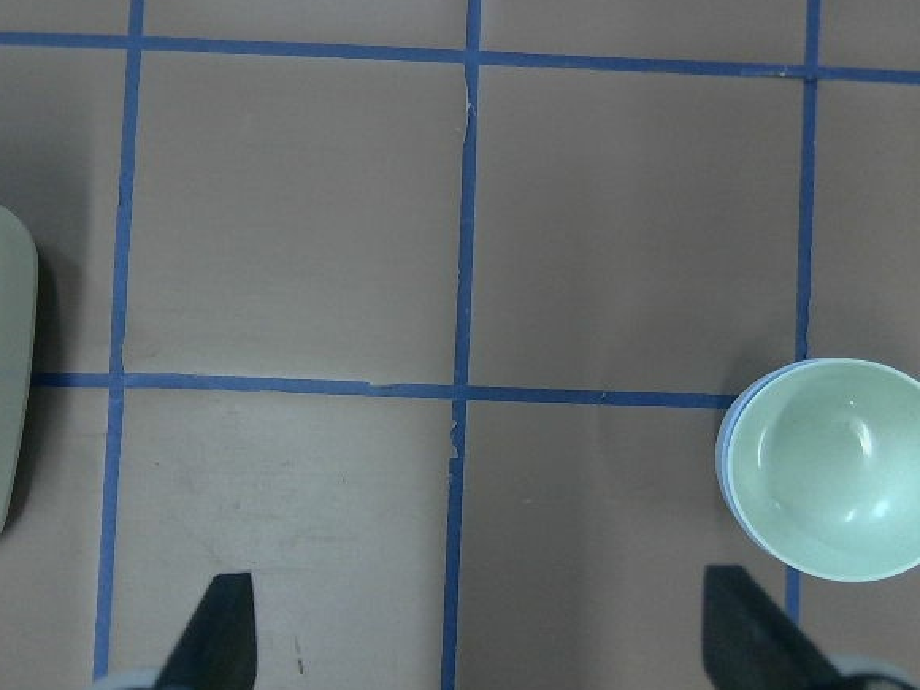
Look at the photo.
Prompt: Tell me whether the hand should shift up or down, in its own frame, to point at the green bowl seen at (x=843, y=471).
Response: Down

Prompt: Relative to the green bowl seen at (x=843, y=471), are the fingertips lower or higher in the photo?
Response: Lower

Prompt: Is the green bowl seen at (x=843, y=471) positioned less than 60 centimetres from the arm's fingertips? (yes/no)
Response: Yes

